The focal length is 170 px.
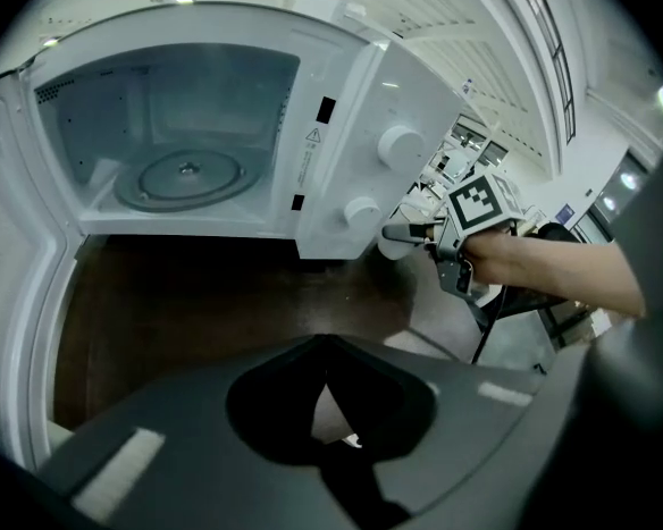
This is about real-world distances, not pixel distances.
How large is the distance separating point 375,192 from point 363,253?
14.1 cm

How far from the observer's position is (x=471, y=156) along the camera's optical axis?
130.9 centimetres

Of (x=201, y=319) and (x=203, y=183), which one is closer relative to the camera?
(x=201, y=319)

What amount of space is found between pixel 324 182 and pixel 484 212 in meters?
0.21

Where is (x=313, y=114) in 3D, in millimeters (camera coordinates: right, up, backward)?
(-14, 126, -113)

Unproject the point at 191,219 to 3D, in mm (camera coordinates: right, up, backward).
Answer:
(-162, 51, -160)

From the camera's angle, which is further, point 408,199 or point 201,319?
point 408,199

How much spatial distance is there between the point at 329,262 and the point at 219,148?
30.0 centimetres

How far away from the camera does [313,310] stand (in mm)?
196

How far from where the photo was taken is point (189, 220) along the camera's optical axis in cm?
16.0

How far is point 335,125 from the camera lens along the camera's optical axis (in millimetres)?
118

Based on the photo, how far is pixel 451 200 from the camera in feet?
0.69

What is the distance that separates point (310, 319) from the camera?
0.618 ft

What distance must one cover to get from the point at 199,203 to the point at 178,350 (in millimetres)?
169

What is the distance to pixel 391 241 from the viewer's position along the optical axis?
0.959 ft

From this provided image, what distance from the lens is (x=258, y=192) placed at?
22.1 cm

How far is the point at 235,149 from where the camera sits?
255 mm

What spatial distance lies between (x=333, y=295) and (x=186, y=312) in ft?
0.55

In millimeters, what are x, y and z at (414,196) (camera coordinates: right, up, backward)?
(1056, 848, -1945)

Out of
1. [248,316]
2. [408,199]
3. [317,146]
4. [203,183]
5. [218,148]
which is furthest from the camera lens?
[408,199]

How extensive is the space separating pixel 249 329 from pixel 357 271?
16.7 cm

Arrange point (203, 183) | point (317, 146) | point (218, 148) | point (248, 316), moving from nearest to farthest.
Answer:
1. point (317, 146)
2. point (248, 316)
3. point (203, 183)
4. point (218, 148)

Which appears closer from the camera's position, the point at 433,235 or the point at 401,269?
the point at 433,235
